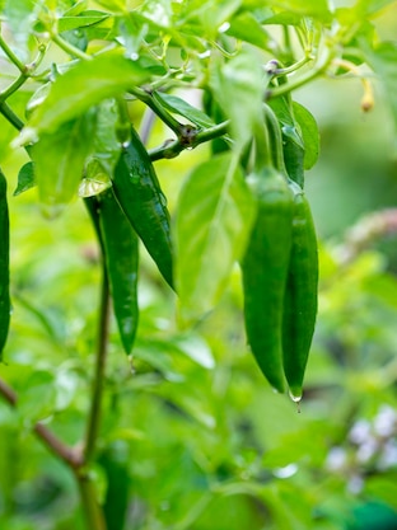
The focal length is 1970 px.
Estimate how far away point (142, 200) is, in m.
0.77
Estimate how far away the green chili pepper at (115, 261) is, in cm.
80.2
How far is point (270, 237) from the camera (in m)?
0.71
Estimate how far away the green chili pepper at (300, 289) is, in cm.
75.8
